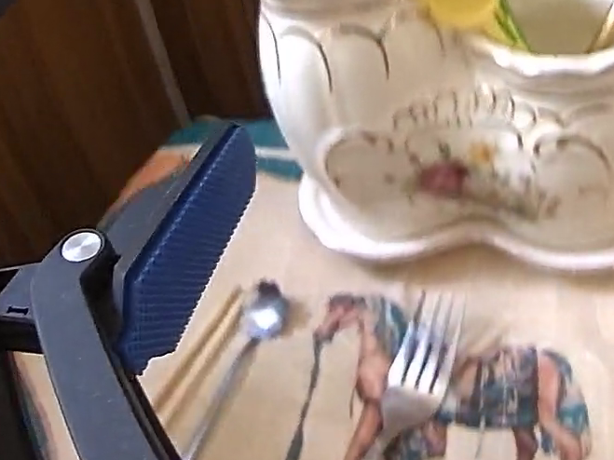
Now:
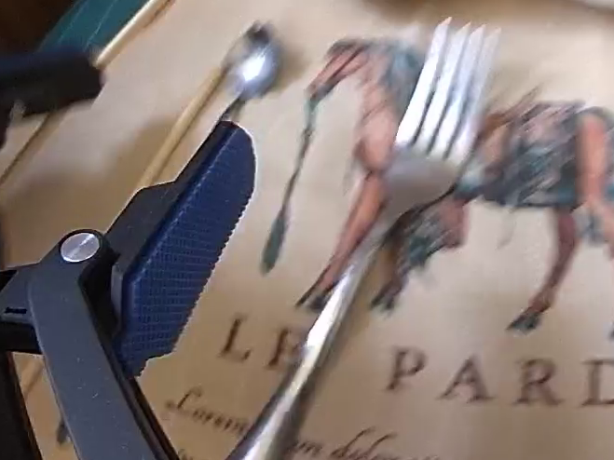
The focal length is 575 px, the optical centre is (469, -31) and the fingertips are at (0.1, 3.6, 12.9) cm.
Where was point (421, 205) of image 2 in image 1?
[411, 427]
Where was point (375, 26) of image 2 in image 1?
[366, 282]
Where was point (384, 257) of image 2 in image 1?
out of view
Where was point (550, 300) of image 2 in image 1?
out of view
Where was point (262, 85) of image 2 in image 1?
[272, 330]
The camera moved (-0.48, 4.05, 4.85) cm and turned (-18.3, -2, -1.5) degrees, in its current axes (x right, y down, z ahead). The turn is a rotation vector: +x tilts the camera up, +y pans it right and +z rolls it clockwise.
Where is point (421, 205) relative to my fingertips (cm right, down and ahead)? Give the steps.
Same point in image 1: (411, 427)
Lens distortion: too large to triangulate
Estimated depth ≈ 16.0 cm
Right of the camera ≈ -1.4 cm
Down from the camera ≈ 7.0 cm
From the fingertips = (right, down, depth) - fingertips = (-1.4, 7.0, 16.0) - (0.1, 3.6, 12.9) = (-1.5, 3.4, 3.1) cm
Is that point where the fingertips would close? no
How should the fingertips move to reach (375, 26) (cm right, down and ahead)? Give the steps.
Same point in image 1: (366, 282)
Lens distortion: too large to triangulate
Estimated depth ≈ 22.1 cm
Right of the camera = (x - centre x) × depth / focal length = (375 - 469) × 22.1 / 575 = -3.6 cm
Down from the camera = (y - centre y) × depth / focal length = (26 - (-31)) × 22.1 / 575 = 2.2 cm
From the fingertips = (right, down, depth) - fingertips = (-3.6, 2.2, 22.1) - (0.1, 3.6, 12.9) = (-3.7, -1.4, 9.2) cm
Is that point where the fingertips would close? no
